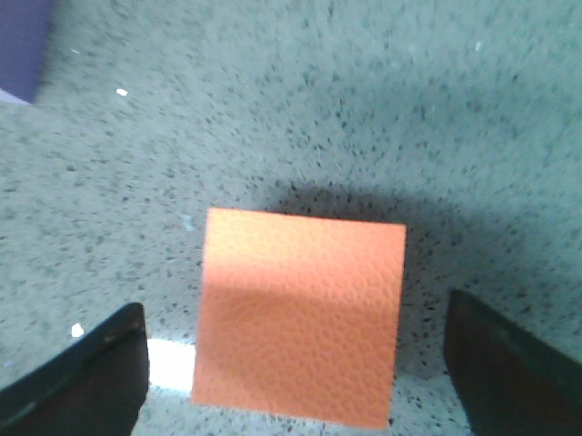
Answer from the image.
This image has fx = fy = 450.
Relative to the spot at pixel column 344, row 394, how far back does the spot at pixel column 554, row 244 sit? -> 54 mm.
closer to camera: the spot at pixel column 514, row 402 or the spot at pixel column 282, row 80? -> The spot at pixel column 514, row 402.
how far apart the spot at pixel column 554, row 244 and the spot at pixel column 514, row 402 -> 118 mm.
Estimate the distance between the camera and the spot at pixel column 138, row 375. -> 106 mm.
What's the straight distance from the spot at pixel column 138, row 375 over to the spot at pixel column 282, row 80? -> 141 mm.
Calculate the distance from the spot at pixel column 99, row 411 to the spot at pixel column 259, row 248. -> 59 mm.
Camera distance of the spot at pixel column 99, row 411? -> 89 mm.
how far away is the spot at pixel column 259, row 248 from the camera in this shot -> 133 mm.
